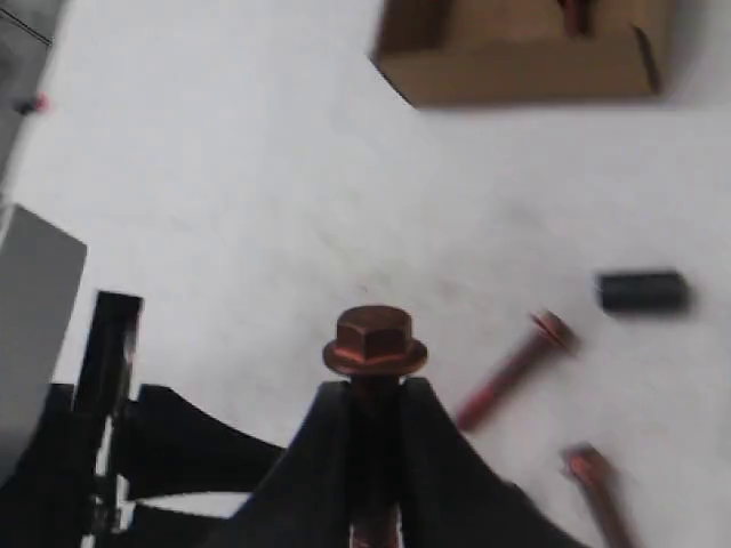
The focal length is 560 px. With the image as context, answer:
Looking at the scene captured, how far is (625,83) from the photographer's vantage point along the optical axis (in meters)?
0.318

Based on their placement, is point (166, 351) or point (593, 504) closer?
point (593, 504)

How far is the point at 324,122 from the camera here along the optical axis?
47.5 centimetres

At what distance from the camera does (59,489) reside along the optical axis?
8.00 inches

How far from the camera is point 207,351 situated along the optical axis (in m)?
0.445

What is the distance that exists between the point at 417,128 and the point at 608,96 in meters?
0.132

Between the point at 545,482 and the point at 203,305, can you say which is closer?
the point at 545,482

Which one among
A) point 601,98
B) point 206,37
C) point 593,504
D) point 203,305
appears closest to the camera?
point 593,504

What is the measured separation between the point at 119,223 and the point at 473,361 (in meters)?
0.446

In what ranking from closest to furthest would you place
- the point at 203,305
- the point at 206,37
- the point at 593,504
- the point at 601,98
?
the point at 593,504, the point at 601,98, the point at 203,305, the point at 206,37

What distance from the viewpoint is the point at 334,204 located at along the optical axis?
43.1 centimetres

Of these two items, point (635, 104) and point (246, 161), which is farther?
point (246, 161)

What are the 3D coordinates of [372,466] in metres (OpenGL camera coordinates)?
(0.001, -0.038, -0.100)

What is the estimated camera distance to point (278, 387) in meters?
0.389

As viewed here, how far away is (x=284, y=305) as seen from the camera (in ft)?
1.371

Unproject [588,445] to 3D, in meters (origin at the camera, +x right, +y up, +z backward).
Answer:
(0.104, -0.093, -0.268)

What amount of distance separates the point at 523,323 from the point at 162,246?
368mm

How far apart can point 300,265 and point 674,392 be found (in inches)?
10.23

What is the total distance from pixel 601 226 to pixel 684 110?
0.076 metres

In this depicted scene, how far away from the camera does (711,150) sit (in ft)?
0.947

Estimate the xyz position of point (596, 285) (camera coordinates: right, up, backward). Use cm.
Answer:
(11.9, -1.9, -29.4)

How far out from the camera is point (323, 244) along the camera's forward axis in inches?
16.53
